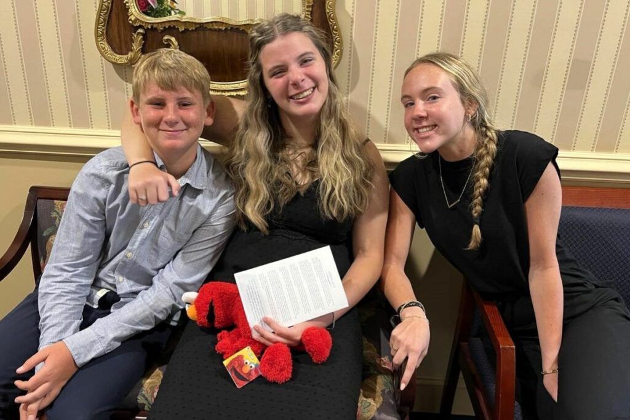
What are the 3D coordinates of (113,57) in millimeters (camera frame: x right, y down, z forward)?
(-734, -556, 1718)

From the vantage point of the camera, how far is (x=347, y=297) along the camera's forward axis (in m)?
1.46

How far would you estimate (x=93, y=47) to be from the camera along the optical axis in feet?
5.80

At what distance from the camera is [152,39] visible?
5.55 ft

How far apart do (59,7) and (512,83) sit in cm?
167

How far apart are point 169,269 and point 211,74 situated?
726 mm

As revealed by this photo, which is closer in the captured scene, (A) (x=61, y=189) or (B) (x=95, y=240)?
(B) (x=95, y=240)

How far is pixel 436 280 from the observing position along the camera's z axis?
77.7 inches

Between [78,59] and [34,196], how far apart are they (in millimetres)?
548

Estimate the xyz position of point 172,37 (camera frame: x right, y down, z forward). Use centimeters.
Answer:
(-51, -61, 168)

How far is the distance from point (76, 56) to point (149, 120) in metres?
0.69

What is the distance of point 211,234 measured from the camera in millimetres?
1510

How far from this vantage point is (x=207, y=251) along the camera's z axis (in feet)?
4.97

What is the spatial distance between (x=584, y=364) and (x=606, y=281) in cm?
42

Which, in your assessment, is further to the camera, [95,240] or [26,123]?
[26,123]

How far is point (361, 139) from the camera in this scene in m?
1.61

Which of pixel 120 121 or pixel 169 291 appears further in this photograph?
pixel 120 121

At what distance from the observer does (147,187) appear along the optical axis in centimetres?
127

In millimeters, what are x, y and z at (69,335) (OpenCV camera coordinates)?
(-723, 370, 1391)

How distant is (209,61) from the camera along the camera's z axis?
5.58 ft

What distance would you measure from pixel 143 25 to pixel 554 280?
1590 millimetres
